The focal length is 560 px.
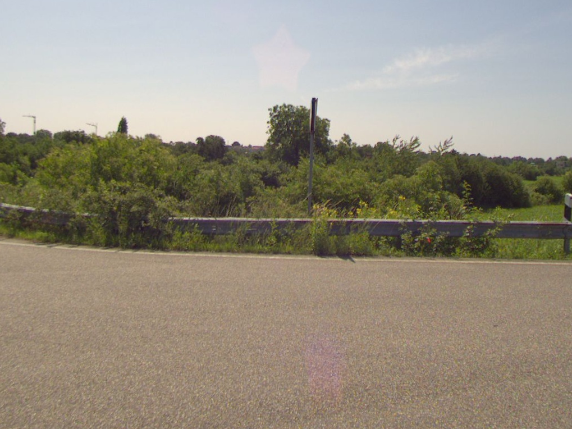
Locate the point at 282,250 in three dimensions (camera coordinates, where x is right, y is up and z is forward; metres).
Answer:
(-0.08, -0.59, 9.70)

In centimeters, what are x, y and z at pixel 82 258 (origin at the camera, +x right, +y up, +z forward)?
(-325, -67, 882)

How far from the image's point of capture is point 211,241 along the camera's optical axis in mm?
9980

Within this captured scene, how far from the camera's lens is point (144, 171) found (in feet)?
53.2

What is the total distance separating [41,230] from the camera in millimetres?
11201

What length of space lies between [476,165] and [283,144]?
25870mm

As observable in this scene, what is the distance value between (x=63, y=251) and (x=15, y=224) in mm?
2967

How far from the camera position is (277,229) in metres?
10.1

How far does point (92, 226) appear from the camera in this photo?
10413mm

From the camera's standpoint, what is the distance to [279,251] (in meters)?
9.66

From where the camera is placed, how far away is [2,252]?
919cm

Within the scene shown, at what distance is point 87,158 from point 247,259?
9025 millimetres

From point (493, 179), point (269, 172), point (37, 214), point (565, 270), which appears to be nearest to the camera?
point (565, 270)

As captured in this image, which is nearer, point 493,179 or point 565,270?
point 565,270

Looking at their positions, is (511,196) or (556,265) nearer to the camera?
(556,265)

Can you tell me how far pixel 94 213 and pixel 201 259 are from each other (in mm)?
3127

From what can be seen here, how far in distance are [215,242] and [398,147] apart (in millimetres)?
60478

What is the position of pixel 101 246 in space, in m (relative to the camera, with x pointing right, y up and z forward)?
(-3.34, -0.55, 10.01)

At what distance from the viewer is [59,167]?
1604cm

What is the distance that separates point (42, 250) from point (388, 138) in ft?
189

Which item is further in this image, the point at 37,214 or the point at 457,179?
the point at 457,179

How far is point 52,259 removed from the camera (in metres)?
8.61

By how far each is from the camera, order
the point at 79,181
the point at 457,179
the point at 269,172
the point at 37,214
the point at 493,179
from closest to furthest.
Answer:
the point at 37,214, the point at 79,181, the point at 269,172, the point at 457,179, the point at 493,179
